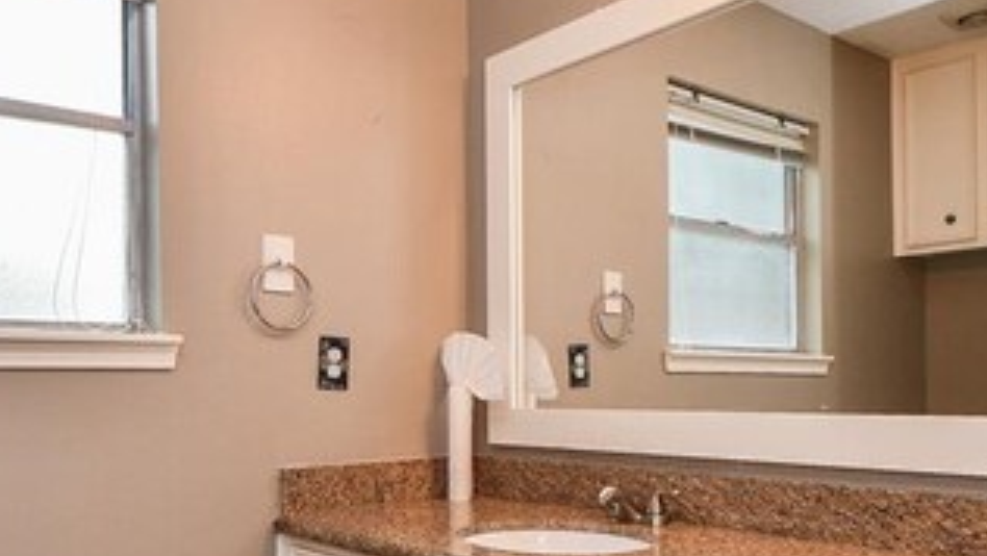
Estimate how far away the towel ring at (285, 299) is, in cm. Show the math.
Edges: (281, 260), (281, 338)
Actual span ≈ 17.2 cm
Apparent span = 338 - 260 = 78 px
Focal length ≈ 930 px
Distance = focal length * actual span / apparent span = 930 * 17.2 / 78 = 205.1 cm
